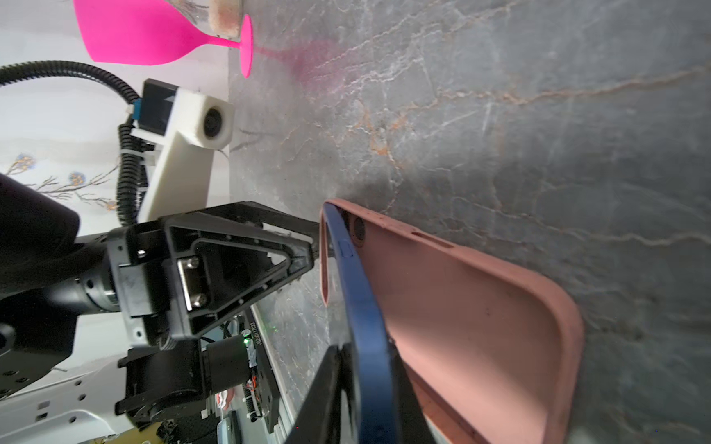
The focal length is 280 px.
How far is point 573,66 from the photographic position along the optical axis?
2.91 inches

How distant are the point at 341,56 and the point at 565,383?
0.186 meters

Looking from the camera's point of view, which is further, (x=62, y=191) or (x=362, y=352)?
(x=62, y=191)

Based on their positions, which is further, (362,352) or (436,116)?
(436,116)

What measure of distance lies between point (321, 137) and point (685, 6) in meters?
0.181

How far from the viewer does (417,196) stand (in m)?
0.130

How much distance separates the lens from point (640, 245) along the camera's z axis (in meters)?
0.067

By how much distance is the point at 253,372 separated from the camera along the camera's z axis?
41.5cm

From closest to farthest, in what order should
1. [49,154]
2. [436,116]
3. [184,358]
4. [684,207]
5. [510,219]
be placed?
[684,207], [510,219], [436,116], [184,358], [49,154]

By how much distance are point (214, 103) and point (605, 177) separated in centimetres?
19.9

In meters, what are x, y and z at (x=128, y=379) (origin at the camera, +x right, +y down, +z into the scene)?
(-0.261, 0.168, 0.338)

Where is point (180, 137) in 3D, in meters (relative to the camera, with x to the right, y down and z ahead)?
(-0.110, -0.051, 0.174)

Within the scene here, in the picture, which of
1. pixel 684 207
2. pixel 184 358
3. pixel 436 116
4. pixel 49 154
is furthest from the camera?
pixel 49 154

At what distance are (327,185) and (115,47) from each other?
301mm

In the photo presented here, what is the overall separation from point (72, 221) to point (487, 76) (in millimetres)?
255

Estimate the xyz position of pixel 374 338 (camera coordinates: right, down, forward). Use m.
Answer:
(0.005, 0.027, 0.071)

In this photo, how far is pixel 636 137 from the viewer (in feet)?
0.214

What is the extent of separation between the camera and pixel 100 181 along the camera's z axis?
518mm

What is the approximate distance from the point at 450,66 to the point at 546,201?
6.1 centimetres

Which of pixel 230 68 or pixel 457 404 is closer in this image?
pixel 457 404

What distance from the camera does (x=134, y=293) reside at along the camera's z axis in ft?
0.512

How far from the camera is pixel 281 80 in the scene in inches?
10.69

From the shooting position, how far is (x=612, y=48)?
66 mm
